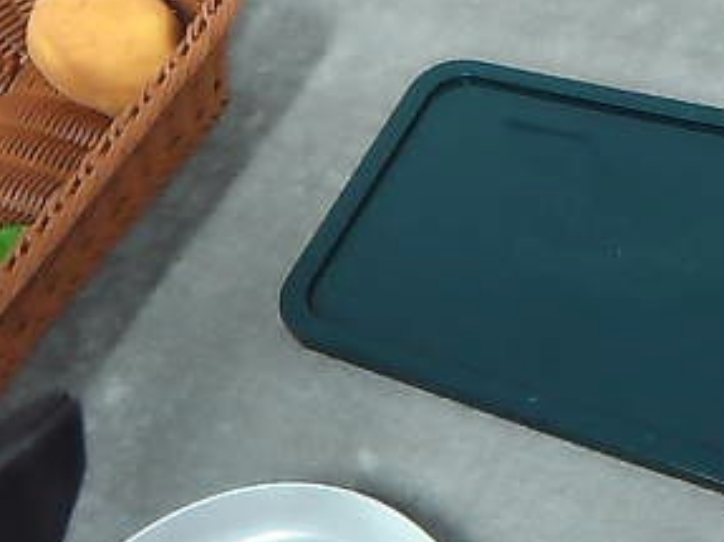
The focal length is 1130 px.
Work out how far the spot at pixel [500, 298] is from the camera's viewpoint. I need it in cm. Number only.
47.0
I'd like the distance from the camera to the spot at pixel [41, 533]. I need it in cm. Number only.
12.1
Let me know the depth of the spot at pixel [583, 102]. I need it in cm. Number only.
51.1
